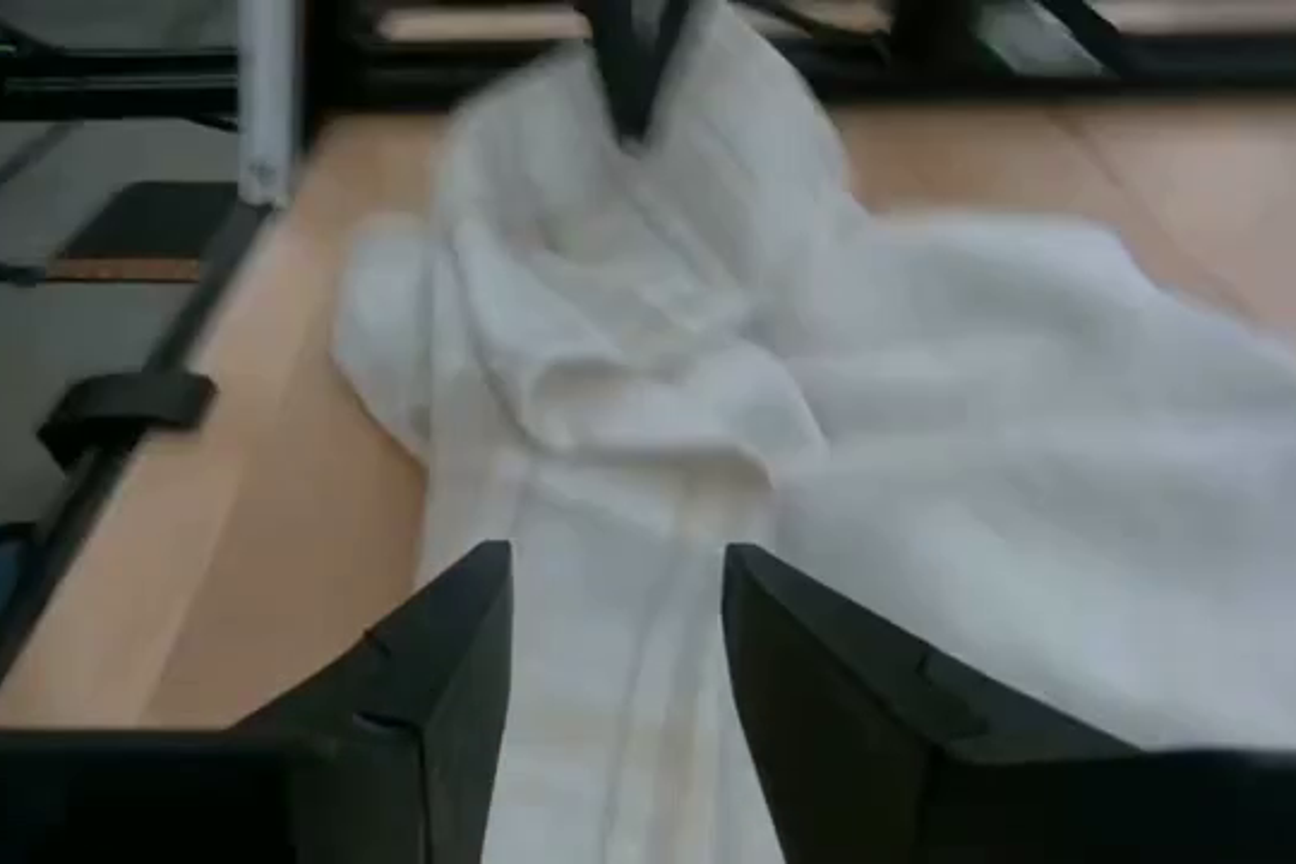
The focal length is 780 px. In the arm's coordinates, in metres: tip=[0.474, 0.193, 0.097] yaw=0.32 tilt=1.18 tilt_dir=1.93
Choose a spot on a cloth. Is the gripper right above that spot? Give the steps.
Cloth: at (685, 361)
Spot straight below the gripper: (634, 838)
Gap right in the image: about 0.030 m
Gap up in the image: about 0.148 m
Image right, in the arm's axes = (cos(yaw), sin(yaw)) = (cos(0.32), sin(0.32)) = (0.949, 0.315)
Image up, in the arm's axes = (-sin(yaw), cos(yaw)) = (-0.315, 0.949)
Move = gap right * image right + gap up * image up = 0.030 * (0.949, 0.315) + 0.148 * (-0.315, 0.949) = (-0.018, 0.150) m
Goal = tip + move = (0.474, 0.193) + (-0.018, 0.150) = (0.456, 0.343) m
Distance to move = sqrt((-0.018)^2 + 0.150^2) = 0.151 m
Lined up (within 0.02 m)? 0.151 >= 0.02, so no
